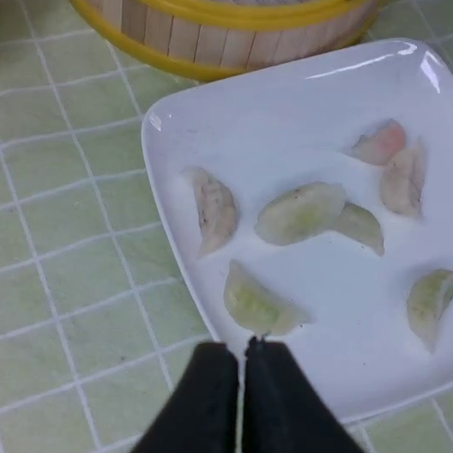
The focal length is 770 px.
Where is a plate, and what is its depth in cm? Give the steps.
Location: (263, 126)
Endpoints: (294, 63), (431, 394)
Size in the image = √((431 − 294)² + (394 − 63)²) = 358 px
Real size ≈ 23.5 cm
Distance = focal length × real size / size in the image = 770 × 23.5 / 358 = 50.5 cm
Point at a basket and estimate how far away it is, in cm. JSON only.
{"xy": [207, 39], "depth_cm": 50.2}
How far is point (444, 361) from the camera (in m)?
0.46
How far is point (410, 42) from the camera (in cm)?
54.8
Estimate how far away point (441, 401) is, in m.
0.46
